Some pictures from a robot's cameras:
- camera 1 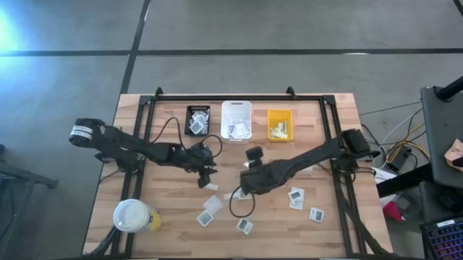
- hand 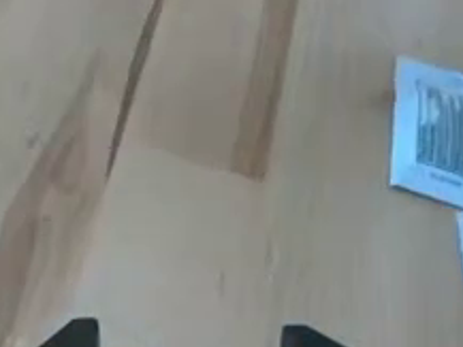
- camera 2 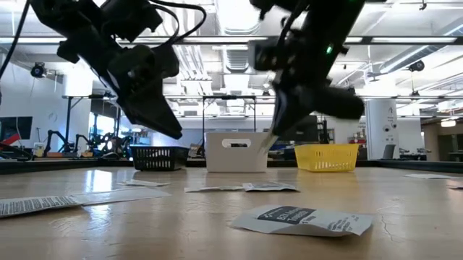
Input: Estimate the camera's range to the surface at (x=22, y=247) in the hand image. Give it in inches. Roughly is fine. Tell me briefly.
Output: Around 7 in.
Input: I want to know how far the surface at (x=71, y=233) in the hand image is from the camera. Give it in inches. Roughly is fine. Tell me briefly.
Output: Close to 7 in.
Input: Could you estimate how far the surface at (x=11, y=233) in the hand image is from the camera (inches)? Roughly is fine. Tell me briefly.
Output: Maybe 7 in.
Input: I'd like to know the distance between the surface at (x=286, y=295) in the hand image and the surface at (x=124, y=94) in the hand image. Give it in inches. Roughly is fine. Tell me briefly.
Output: That's roughly 3 in.
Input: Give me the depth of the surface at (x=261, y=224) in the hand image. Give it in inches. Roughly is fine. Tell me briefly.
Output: Depth: 8 in.
